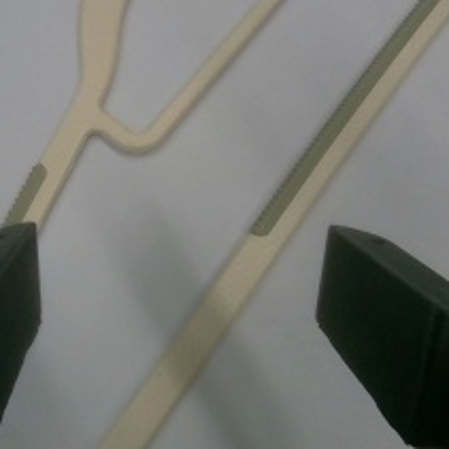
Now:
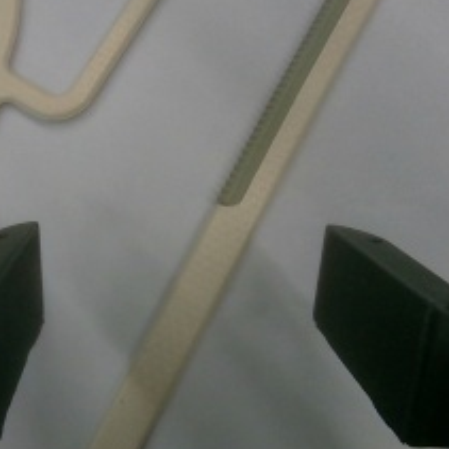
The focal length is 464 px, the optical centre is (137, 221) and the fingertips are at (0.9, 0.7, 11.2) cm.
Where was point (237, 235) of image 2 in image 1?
[263, 259]
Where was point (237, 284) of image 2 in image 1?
[257, 298]
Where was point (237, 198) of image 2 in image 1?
[266, 230]
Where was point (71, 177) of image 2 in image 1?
[137, 199]
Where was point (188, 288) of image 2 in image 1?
[216, 298]
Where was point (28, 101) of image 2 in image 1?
[113, 134]
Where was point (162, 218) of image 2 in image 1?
[205, 239]
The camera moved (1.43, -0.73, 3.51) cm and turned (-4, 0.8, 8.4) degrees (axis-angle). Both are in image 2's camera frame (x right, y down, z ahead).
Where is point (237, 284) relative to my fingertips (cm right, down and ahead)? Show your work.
Match in image 1: (257, 298)
Lens distortion: small
With the camera's turn undone = (257, 298) rotated by (4, -0.8, -8.4) degrees = (257, 247)
Shift in y = 247 − 284 = -37 px
Pixels from centre = 247 − 221 = 26 px
Depth = (focal length × move down − pixels from centre × move ahead) / shift = (464 × (-0.73) − 26 × 3.51) / (-37) = (-338.72 − 91.26) / (-37) = -429.98 / (-37) = 11.6 cm
Right of the camera = (x − centre x) × depth / focal length = (237 − 137) × 11.6 / 464 = 2.5 cm
Down from the camera = (y − centre y) × depth / focal length = (284 − 221) × 11.6 / 464 = 1.6 cm
From the fingertips = (right, down, depth) − fingertips = (2.5, 1.6, 11.6) − (0.9, 0.7, 11.2) = (1.6, 0.9, 0.4) cm
Between the fingers? yes
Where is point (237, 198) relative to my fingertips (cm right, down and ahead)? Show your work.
Match in image 1: (266, 230)
Lens distortion: small
With the camera's turn undone = (266, 230) rotated by (4, -0.8, -8.4) degrees = (257, 179)
Shift in x = 257 − 237 = 20 px
Pixels from centre = 257 − 137 = 120 px
Depth = (focal length × move right − pixels from centre × move ahead) / shift = (464 × 1.43 − 120 × 3.51) / 20 = (663.52 − 421.2) / 20 = 242.32 / 20 = 12.1 cm
Right of the camera = (x − centre x) × depth / focal length = (237 − 137) × 12.1 / 464 = 2.6 cm
Down from the camera = (y − centre y) × depth / focal length = (198 − 221) × 12.1 / 464 = -0.6 cm
From the fingertips = (right, down, depth) − fingertips = (2.6, -0.6, 12.1) − (0.9, 0.7, 11.2) = (1.7, -1.3, 0.9) cm
Between the fingers? maybe
